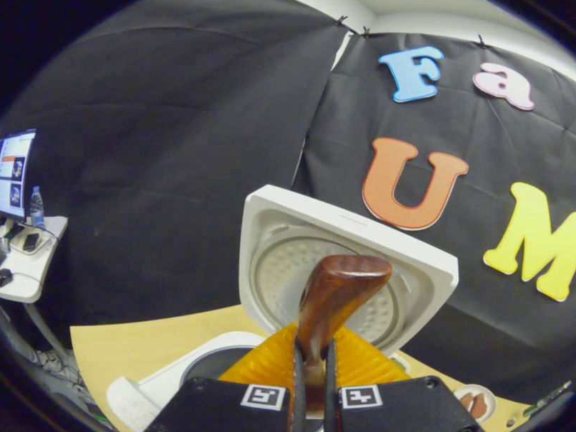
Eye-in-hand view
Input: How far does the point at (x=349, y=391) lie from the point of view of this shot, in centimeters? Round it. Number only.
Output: 5
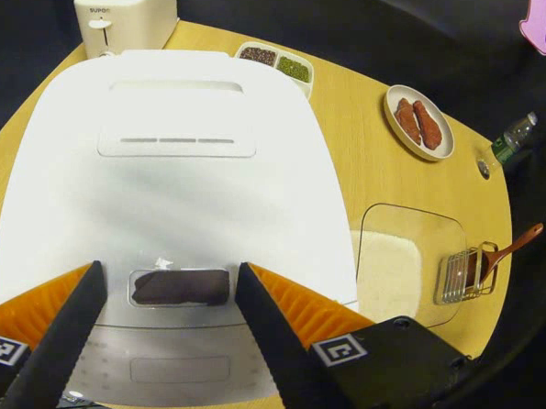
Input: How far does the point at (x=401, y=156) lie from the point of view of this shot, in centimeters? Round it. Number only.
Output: 50
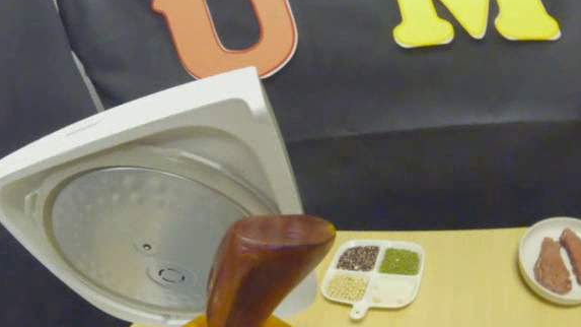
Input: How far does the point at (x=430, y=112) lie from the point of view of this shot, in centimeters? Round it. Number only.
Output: 57
